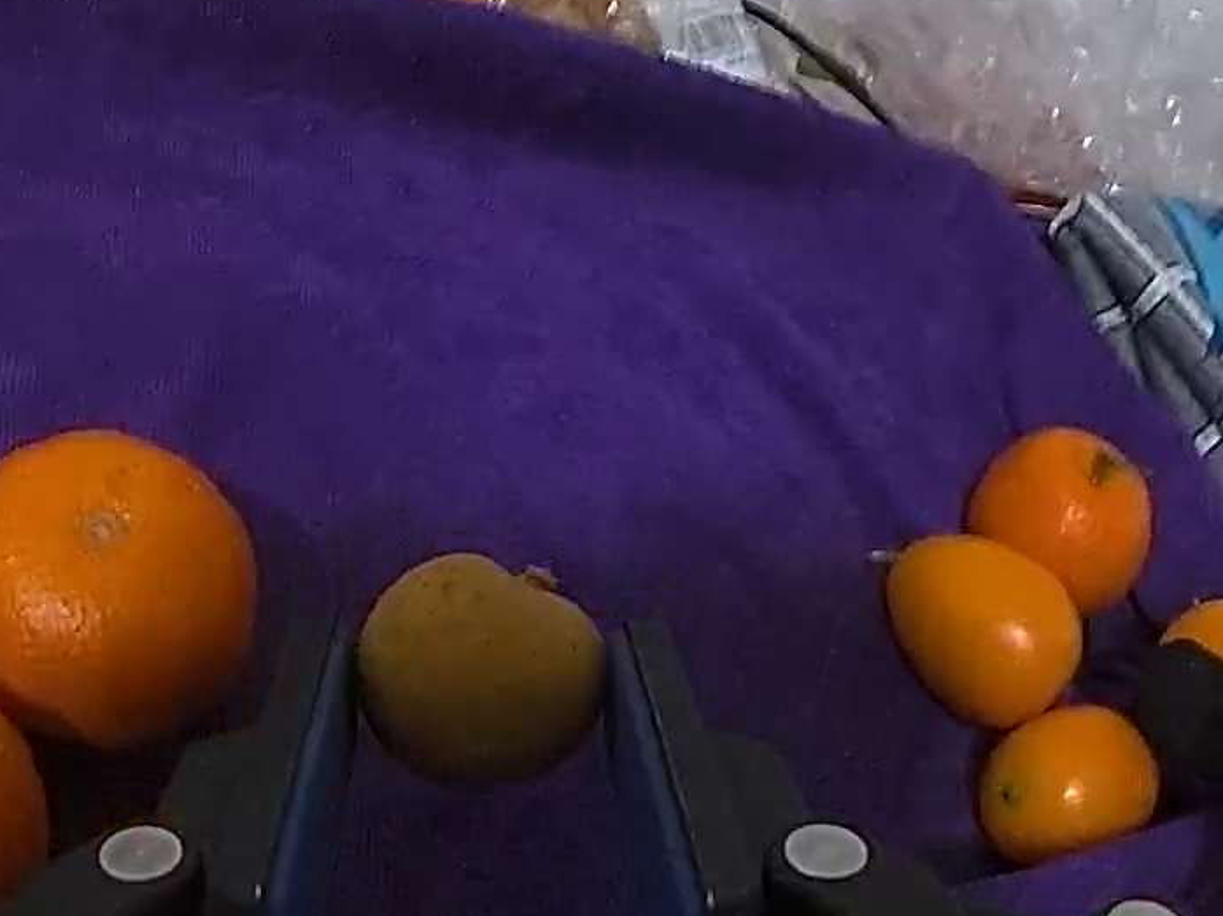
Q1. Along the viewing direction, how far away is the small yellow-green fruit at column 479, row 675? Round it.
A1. 11 centimetres.

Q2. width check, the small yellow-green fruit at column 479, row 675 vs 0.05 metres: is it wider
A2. No.

